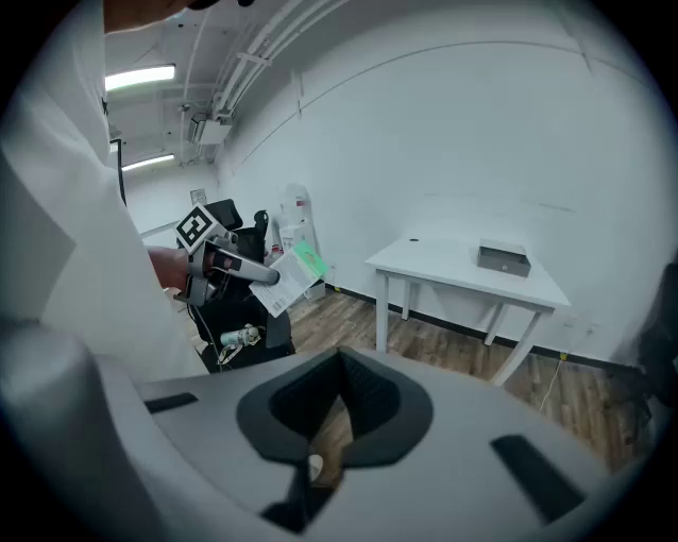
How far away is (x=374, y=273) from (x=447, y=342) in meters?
0.829

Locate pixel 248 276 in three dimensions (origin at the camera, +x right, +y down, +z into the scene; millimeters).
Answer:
(-141, 9, 230)

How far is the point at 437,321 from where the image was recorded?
3.904 feet

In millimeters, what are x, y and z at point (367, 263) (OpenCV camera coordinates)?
(131, -37, 737)

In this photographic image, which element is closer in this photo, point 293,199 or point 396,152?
point 396,152

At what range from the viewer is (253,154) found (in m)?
1.868

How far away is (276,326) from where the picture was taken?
51.6 cm

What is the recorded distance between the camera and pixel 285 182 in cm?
168.2

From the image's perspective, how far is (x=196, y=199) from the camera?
2910 millimetres

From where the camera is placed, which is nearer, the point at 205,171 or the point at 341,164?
the point at 341,164

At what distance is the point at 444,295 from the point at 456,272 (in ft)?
2.187

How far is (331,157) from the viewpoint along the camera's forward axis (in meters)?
1.208

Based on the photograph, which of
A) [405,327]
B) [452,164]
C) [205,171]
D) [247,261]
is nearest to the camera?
[247,261]

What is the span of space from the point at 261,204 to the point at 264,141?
2.907 feet

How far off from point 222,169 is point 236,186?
94.1cm

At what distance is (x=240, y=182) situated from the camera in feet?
7.850

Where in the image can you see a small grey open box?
(503, 259)

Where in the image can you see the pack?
[288,273]

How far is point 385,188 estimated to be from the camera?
105.4cm
